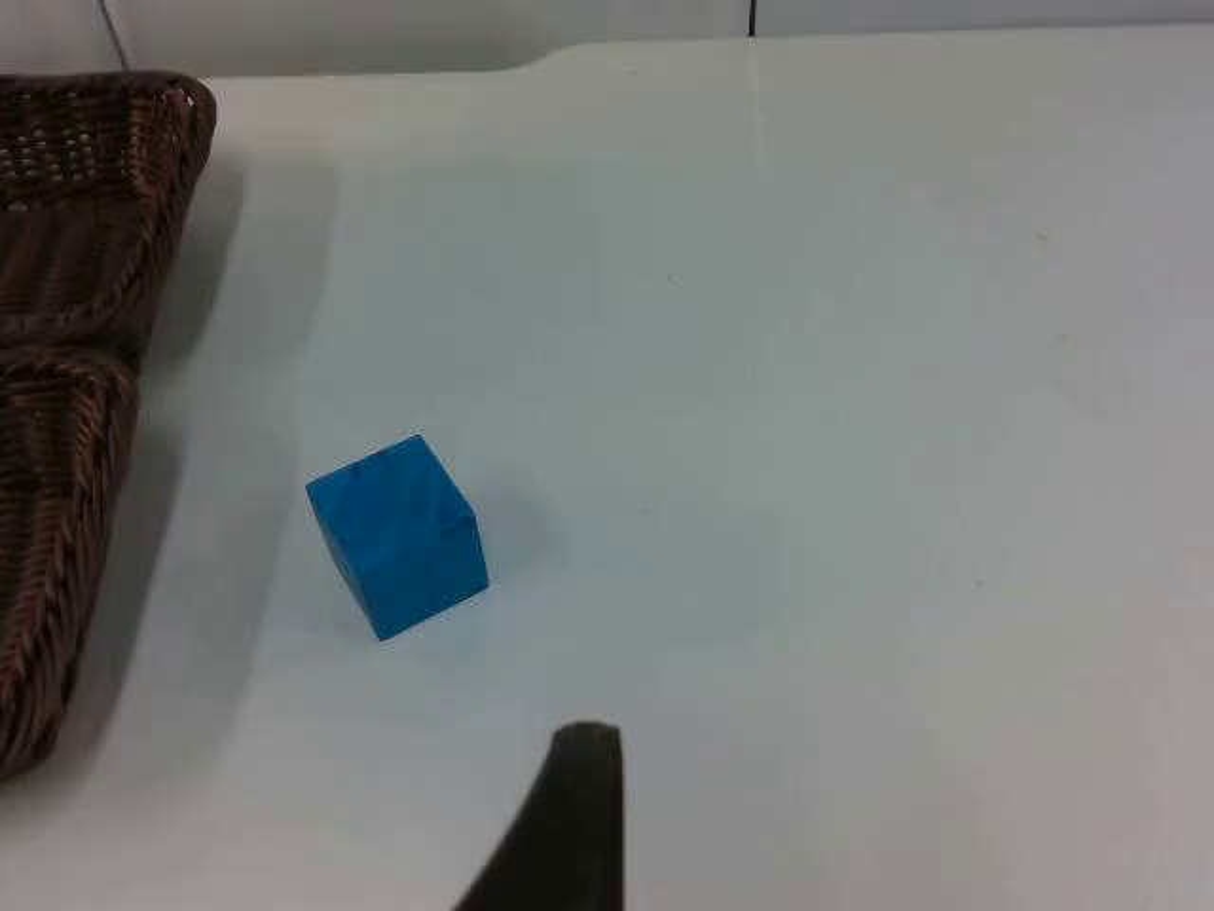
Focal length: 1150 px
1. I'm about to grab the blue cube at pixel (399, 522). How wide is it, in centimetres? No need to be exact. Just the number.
5
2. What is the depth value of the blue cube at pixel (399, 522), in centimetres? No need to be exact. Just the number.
43
